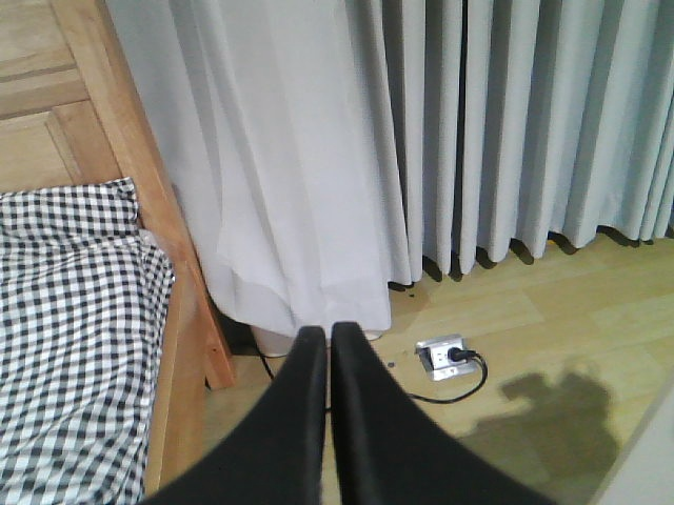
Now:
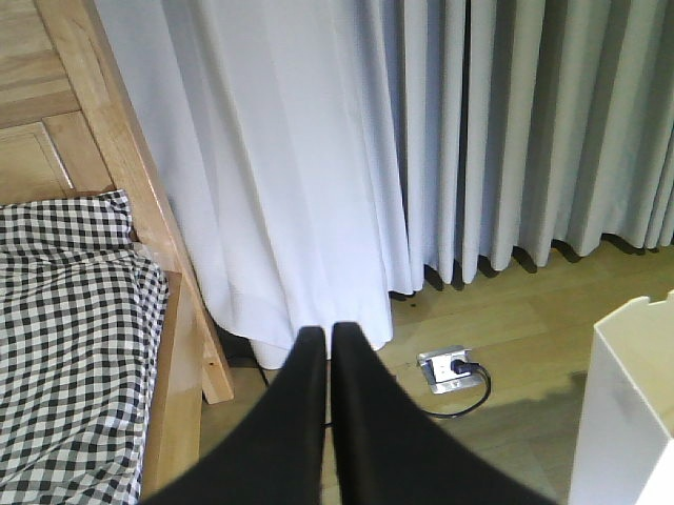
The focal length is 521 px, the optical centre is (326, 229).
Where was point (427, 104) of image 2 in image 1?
[425, 97]
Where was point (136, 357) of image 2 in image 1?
[143, 336]
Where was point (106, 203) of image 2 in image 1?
[114, 191]
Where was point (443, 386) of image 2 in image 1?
[441, 373]
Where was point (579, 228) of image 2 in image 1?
[575, 220]
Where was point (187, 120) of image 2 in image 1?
[192, 111]
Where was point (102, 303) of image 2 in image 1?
[110, 285]
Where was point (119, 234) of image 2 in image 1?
[126, 220]
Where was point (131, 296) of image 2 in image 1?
[137, 279]
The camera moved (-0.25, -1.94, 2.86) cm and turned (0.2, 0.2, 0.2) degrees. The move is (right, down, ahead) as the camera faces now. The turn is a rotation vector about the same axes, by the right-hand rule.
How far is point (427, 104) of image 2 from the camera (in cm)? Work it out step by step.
Match in image 1: (425, 97)
Lens distortion: small
Without the rotation = (425, 97) rotated by (-0.2, -0.2, -0.2) degrees = (423, 99)
Disparity in y = 99 − 104 = -5 px, too small to triangulate
Estimated depth ≈ 117.3 cm
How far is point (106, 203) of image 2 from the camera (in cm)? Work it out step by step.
Match in image 1: (114, 191)
Lens distortion: small
Without the rotation = (114, 191) rotated by (-0.2, -0.2, -0.2) degrees = (112, 194)
Disparity in y = 194 − 203 = -9 px, too small to triangulate
Estimated depth ≈ 91.2 cm
